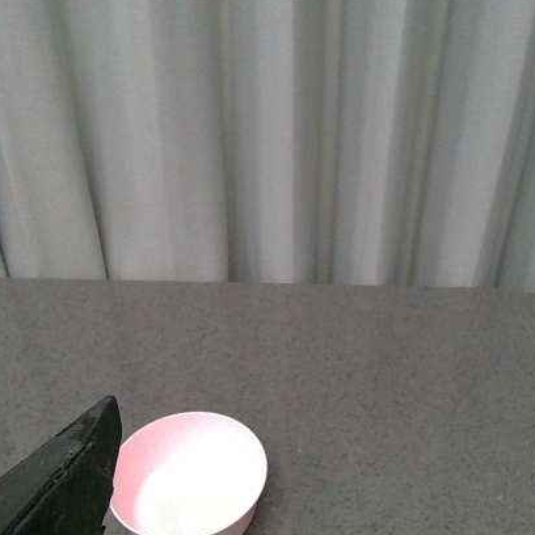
- find the forward offset of the bowl at (x=189, y=484) from the fingertips along the gripper's axis
- about 22.1 centimetres
- Give the two-axis move, ignoring depth, that centers the gripper on the bowl at (x=189, y=484).
- left 8.6 centimetres and down 28.9 centimetres
